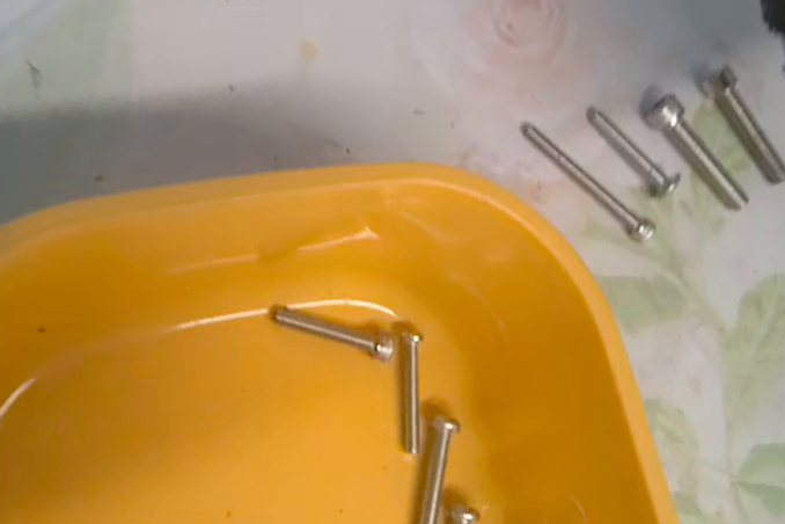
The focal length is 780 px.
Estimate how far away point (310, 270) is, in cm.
22.1
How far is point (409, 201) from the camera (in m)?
0.192
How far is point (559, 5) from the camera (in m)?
0.302
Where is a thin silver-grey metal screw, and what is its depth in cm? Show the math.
Position in the image: (638, 227)
Endpoints: (522, 130), (649, 237)
Size in the image = sqrt((649 - 522)^2 + (237 - 130)^2) = 166 px
Actual size: about 5.7 cm
Distance = focal length * actual size / size in the image = 780 * 5.7 / 166 = 26.8 cm
